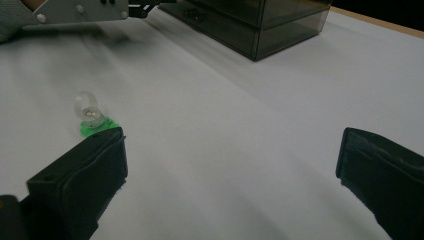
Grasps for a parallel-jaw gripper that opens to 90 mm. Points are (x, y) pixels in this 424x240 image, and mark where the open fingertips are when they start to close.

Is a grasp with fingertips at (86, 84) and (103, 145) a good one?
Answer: Yes

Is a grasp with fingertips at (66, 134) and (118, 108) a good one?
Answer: Yes

